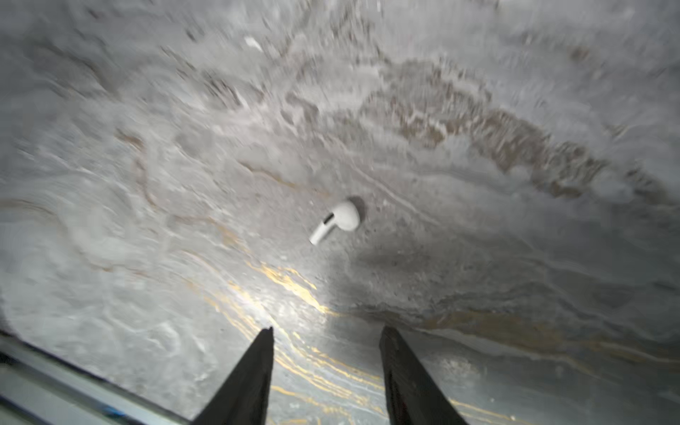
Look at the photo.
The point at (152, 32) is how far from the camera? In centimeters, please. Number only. 18.6
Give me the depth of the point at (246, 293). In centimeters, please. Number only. 15.3
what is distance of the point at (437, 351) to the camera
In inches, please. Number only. 4.9
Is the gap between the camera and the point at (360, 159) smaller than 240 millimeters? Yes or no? Yes.
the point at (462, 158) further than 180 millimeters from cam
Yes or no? No.
